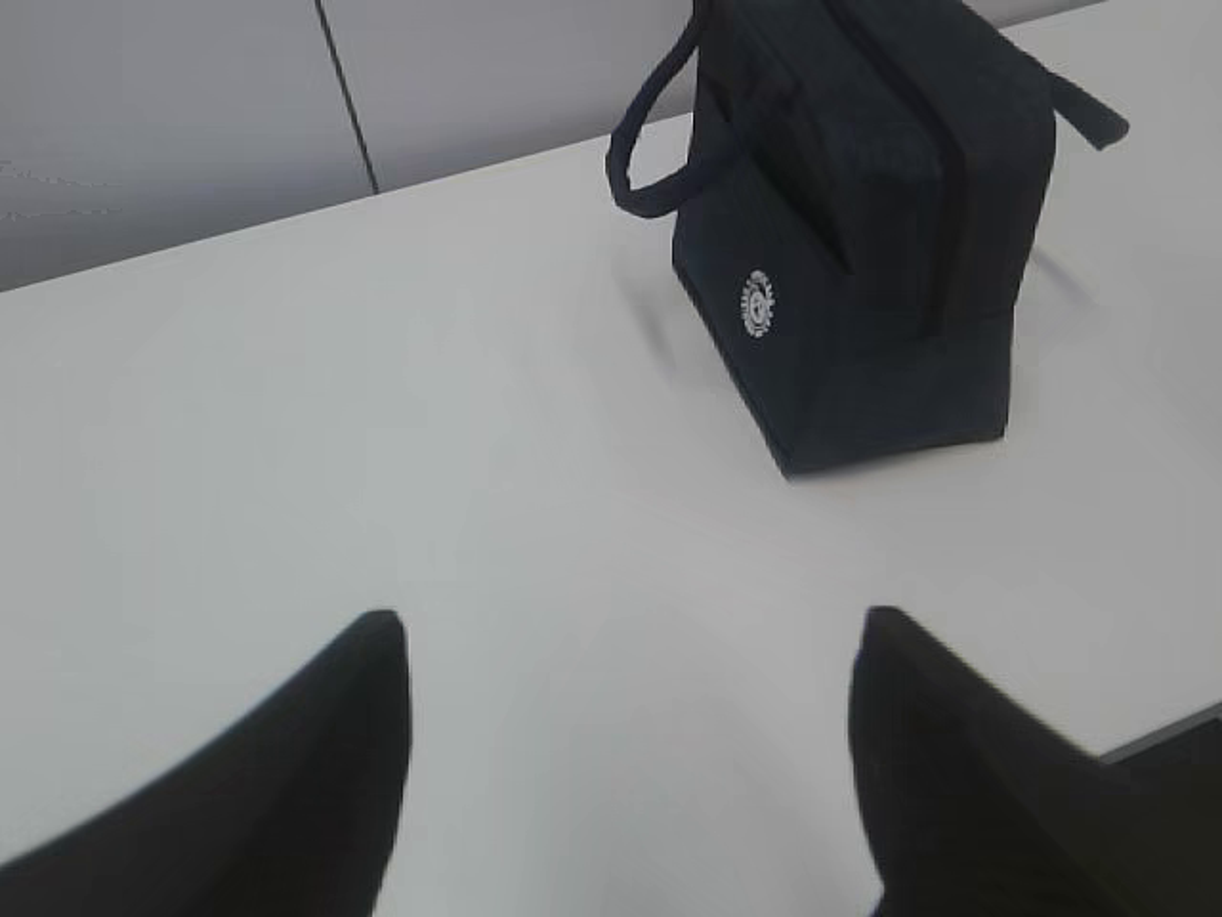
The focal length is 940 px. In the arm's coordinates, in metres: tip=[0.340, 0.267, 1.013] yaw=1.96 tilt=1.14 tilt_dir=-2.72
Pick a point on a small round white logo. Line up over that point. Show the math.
Small round white logo: pixel (757, 295)
Where the gripper would land: below the picture
Gap right in the picture ≈ 0.051 m
Gap up in the picture ≈ 0.275 m
Picture right, in the arm's axes = (cos(yaw), sin(yaw)) = (cos(1.96), sin(1.96)) = (-0.379, 0.925)
Picture up, in the arm's axes = (-sin(yaw), cos(yaw)) = (-0.925, -0.379)
Move = gap right × picture right + gap up × picture up = 0.051 × (-0.379, 0.925) + 0.275 × (-0.925, -0.379) = (-0.274, -0.057) m
New position = tip + move = (0.340, 0.267) + (-0.274, -0.057) = (0.066, 0.210) m
Length of the move = √((-0.274)² + (-0.057)²) = 0.280 m
Already lined up (within 0.02 m)? 0.280 ≥ 0.02, so no
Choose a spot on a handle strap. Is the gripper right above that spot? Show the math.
Handle strap: pixel (652, 201)
Where the gripper would land: below the picture
Gap right in the picture ≈ 0.005 m
Gap up in the picture ≈ 0.311 m
Picture right, in the arm's axes = (cos(yaw), sin(yaw)) = (cos(1.96), sin(1.96)) = (-0.379, 0.925)
Picture up, in the arm's axes = (-sin(yaw), cos(yaw)) = (-0.925, -0.379)
Move = gap right × picture right + gap up × picture up = 0.005 × (-0.379, 0.925) + 0.311 × (-0.925, -0.379) = (-0.290, -0.113) m
New position = tip + move = (0.340, 0.267) + (-0.290, -0.113) = (0.050, 0.154) m
Length of the move = √((-0.290)² + (-0.113)²) = 0.311 m
Lined up (within 0.02 m)? 0.311 ≥ 0.02, so no
